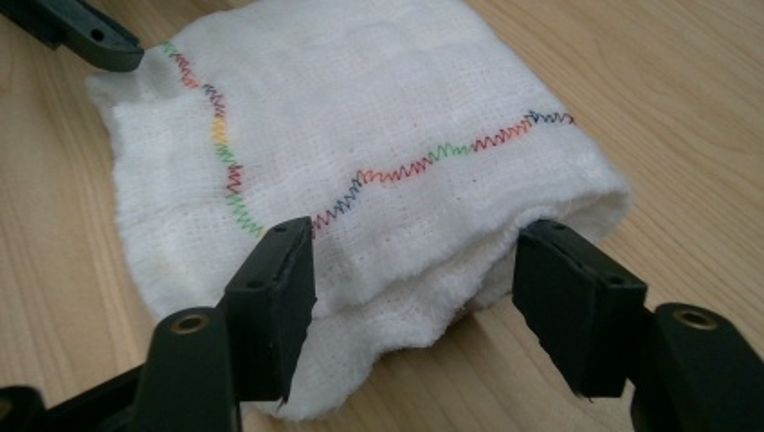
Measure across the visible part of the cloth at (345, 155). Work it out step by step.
Physical span ≈ 11.7 cm
Edges: (139, 289), (509, 51)
Span in the image = sqrt((509 - 139)^2 + (289 - 51)^2) = 440 px
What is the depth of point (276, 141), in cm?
10.1
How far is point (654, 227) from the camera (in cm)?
13.9
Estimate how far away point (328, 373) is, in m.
0.087
